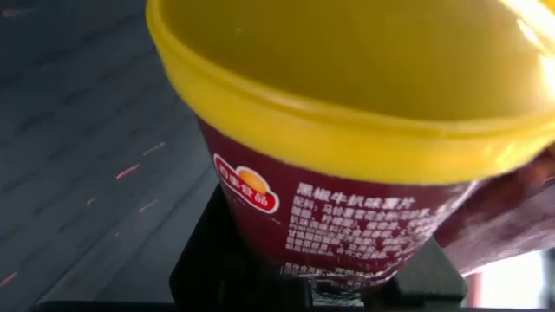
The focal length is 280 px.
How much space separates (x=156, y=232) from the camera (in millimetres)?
274

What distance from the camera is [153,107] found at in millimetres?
214

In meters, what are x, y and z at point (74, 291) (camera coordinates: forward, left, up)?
(0.211, 0.153, -0.100)

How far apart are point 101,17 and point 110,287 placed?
21.4 centimetres

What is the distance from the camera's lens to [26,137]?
0.144 meters

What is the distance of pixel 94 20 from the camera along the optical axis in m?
0.151

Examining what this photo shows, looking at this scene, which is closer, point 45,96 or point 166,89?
point 45,96

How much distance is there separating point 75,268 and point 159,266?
69 mm

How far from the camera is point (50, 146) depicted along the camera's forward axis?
0.516ft

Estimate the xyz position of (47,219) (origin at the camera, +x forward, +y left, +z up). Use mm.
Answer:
(172, 142, -37)

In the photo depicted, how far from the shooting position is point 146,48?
0.616 ft

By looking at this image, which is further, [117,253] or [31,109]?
[117,253]

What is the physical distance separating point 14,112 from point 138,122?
7.6cm

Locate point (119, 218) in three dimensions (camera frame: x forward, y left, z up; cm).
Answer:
(22.7, 12.7, -4.8)

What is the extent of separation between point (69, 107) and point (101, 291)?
0.545 ft

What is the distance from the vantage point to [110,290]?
24.5 centimetres

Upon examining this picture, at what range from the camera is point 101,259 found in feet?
0.738

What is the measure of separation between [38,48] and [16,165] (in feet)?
0.199

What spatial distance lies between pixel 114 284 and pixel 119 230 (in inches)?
2.14

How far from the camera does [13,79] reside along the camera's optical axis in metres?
0.130

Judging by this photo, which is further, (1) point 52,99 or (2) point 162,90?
(2) point 162,90
